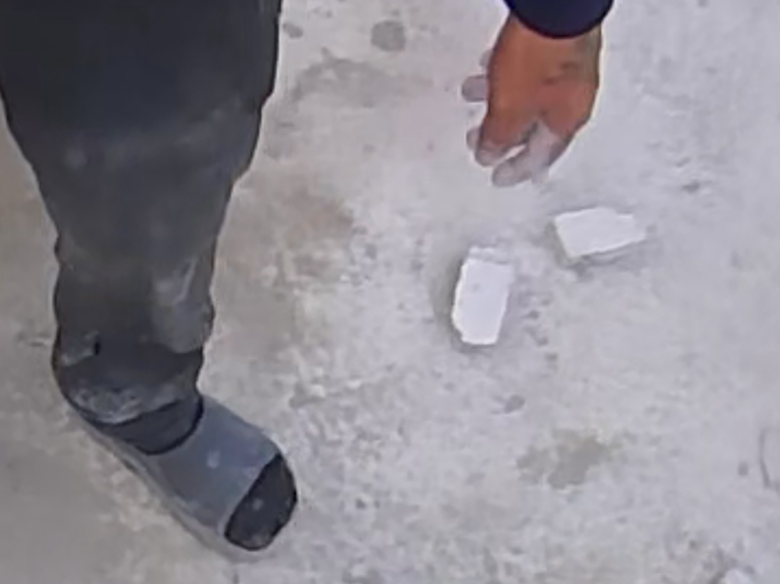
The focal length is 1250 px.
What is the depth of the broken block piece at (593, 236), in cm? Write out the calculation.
Edge pixels: (555, 241), (644, 227)
True size ≈ 9.2 cm
Apparent size = sqrt((644 - 555)^2 + (241 - 227)^2) = 90 px
Distance from the camera = focal length * true size / apparent size = 1250 * 9.2 / 90 = 127.8 cm
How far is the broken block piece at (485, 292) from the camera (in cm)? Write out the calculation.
Edge pixels: (491, 248), (469, 348)
True size ≈ 10.2 cm
Apparent size = sqrt((491 - 469)^2 + (348 - 248)^2) = 102 px
Distance from the camera = focal length * true size / apparent size = 1250 * 10.2 / 102 = 125.0 cm
